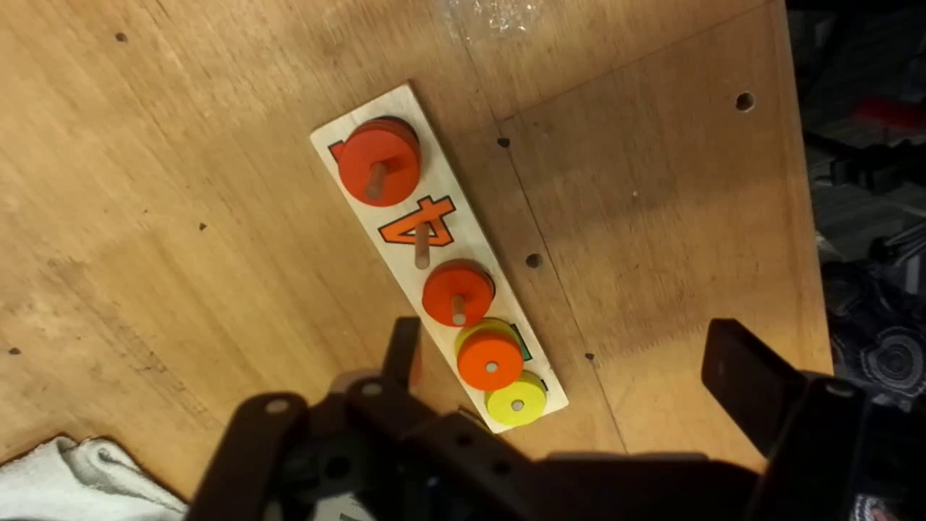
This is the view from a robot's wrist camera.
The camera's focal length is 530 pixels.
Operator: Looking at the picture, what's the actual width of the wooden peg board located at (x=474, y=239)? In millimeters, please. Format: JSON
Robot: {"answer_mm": 56}
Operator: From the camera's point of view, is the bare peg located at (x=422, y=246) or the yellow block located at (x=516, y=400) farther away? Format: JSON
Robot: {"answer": "yellow block"}
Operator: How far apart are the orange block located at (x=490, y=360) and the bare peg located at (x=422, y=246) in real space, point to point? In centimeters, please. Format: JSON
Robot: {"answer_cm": 7.4}
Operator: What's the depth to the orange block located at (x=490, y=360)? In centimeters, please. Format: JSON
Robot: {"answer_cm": 28.8}
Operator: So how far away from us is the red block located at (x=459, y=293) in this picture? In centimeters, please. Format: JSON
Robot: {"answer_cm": 27.8}
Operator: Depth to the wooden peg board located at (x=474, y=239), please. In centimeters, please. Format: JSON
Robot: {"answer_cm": 27.9}
